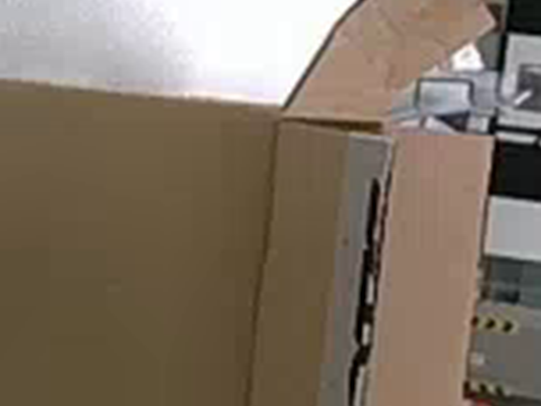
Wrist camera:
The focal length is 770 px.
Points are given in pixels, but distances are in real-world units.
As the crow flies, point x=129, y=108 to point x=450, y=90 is 1.292 metres.
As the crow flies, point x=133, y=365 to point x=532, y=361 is 8.350 metres.
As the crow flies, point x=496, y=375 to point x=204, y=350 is 8.432 metres.
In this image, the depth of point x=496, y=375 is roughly 8.137 metres.
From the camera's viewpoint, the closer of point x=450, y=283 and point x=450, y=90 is point x=450, y=283.
